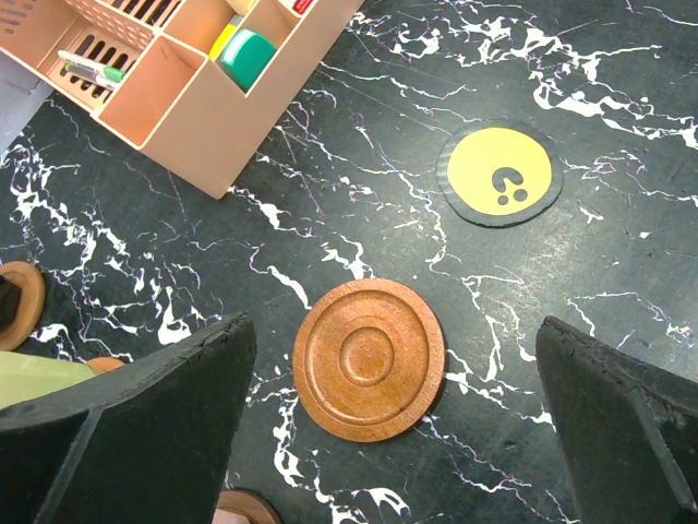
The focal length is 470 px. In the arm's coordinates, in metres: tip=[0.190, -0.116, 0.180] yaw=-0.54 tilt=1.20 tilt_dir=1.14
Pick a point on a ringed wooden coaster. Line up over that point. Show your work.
Ringed wooden coaster: pixel (370, 346)
Going straight down, the gripper lands at: (469, 370)
Offset right in the picture ≈ -0.067 m
Offset up in the picture ≈ 0.017 m
Picture right, in the arm's axes = (cos(yaw), sin(yaw)) = (cos(-0.54), sin(-0.54)) = (0.858, -0.514)
Picture up, in the arm's axes = (-sin(yaw), cos(yaw)) = (0.514, 0.858)
Move = offset right × picture right + offset up × picture up = -0.067 × (0.858, -0.514) + 0.017 × (0.514, 0.858) = (-0.049, 0.049) m
New position = tip + move = (0.190, -0.116) + (-0.049, 0.049) = (0.141, -0.067) m
Distance to move = √((-0.049)² + 0.049²) = 0.069 m
Lined up already (within 0.02 m)? 0.069 ≥ 0.02, so no
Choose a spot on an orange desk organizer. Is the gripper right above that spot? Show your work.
Orange desk organizer: pixel (177, 109)
Going straight down, the gripper lands at: (469, 370)
Offset right in the picture ≈ -0.190 m
Offset up in the picture ≈ 0.180 m
Picture right, in the arm's axes = (cos(yaw), sin(yaw)) = (cos(-0.54), sin(-0.54)) = (0.858, -0.514)
Picture up, in the arm's axes = (-sin(yaw), cos(yaw)) = (0.514, 0.858)
Move = offset right × picture right + offset up × picture up = -0.190 × (0.858, -0.514) + 0.180 × (0.514, 0.858) = (-0.070, 0.252) m
New position = tip + move = (0.190, -0.116) + (-0.070, 0.252) = (0.120, 0.136) m
Distance to move = √((-0.070)² + 0.252²) = 0.262 m
Lined up (within 0.02 m)? 0.262 ≥ 0.02, so no
